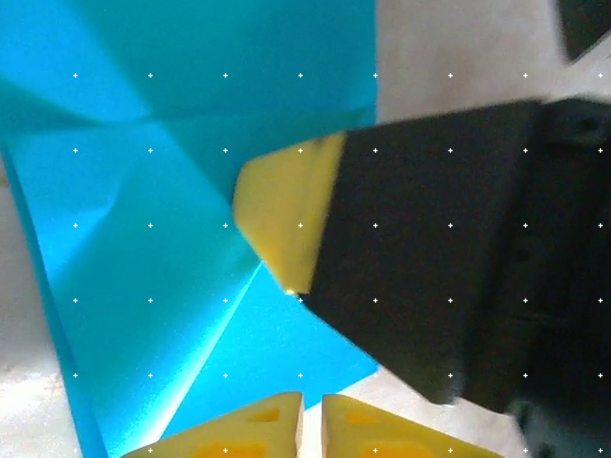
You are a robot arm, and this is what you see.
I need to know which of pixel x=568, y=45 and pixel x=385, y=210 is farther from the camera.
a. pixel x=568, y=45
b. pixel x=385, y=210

a.

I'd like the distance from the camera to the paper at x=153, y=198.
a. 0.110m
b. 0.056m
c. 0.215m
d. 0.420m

a.

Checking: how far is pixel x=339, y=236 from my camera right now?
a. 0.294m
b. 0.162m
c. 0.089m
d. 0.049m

c.

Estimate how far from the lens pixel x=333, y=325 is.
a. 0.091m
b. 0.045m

a.

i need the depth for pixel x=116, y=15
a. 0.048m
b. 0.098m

b.

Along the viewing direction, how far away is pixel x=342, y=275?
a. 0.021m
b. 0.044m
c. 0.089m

c.

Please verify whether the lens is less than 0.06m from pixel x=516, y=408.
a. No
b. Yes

a.

